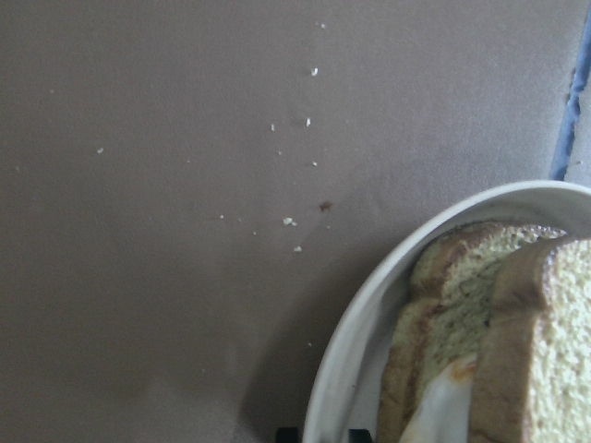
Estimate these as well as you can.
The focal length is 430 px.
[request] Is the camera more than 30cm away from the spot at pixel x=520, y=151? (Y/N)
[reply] N
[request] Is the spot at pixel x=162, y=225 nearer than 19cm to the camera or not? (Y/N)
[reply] Y
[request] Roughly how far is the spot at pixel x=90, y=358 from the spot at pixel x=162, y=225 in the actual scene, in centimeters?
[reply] About 4.8cm
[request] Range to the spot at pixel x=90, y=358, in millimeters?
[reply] About 139mm
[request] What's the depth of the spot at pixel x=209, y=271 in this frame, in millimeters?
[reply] About 151mm
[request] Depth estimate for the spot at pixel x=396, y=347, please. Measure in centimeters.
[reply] About 16.6cm
